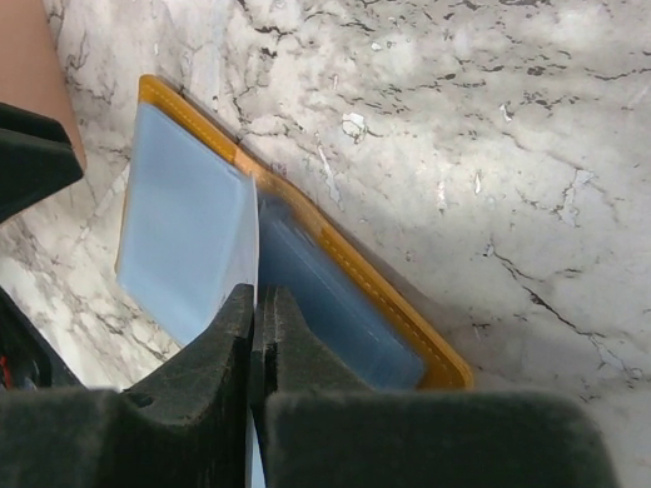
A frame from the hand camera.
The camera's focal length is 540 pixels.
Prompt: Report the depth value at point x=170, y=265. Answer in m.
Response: 0.209 m

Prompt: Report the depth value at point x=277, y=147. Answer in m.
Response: 0.169 m

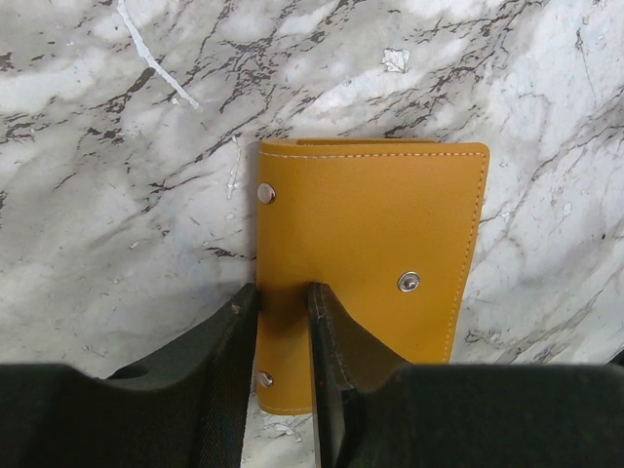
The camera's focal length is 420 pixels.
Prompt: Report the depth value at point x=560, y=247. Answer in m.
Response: 0.237 m

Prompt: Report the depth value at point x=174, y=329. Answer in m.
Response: 0.145 m

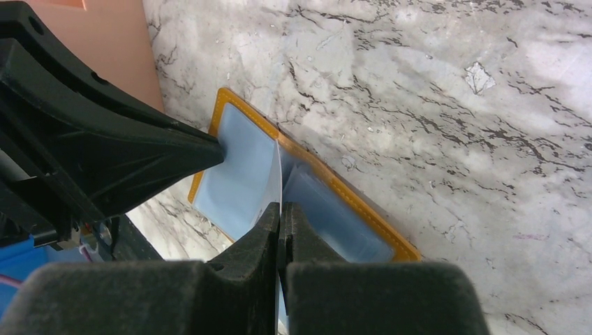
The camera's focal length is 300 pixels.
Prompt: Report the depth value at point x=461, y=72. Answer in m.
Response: 0.119 m

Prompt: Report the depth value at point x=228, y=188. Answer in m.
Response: 0.216 m

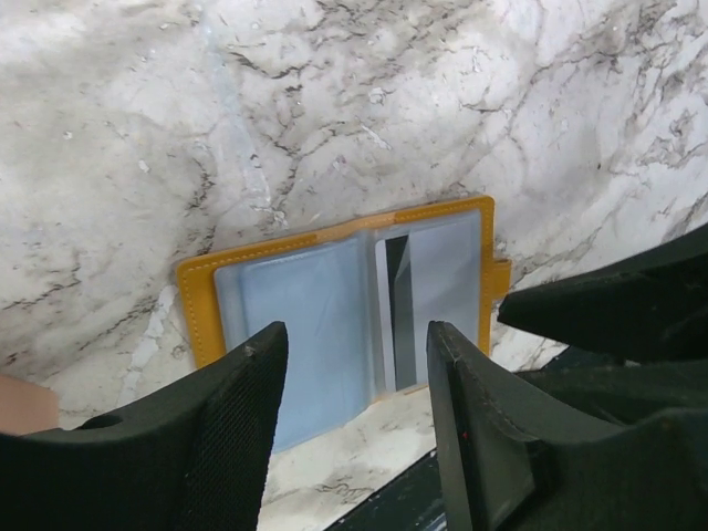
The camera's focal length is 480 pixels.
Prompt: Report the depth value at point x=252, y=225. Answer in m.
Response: 0.199 m

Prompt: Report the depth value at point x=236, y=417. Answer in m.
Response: 0.095 m

